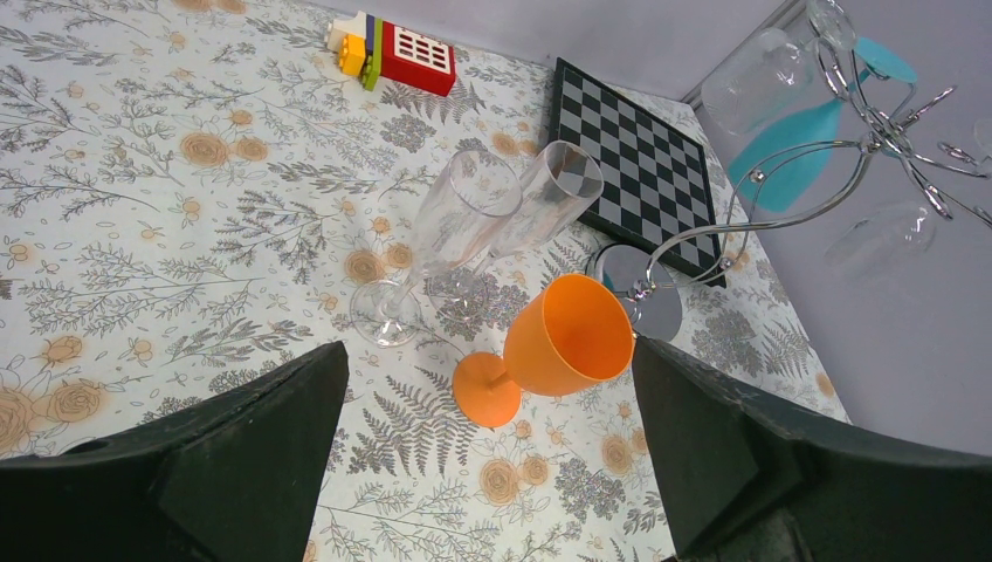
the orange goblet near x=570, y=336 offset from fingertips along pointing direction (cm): 15.7
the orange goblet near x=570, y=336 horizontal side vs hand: right
